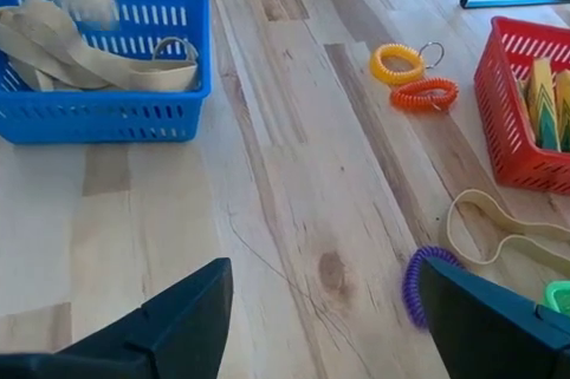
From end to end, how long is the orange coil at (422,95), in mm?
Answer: About 60 mm.
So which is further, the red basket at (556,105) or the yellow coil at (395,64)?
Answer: Farther: the yellow coil
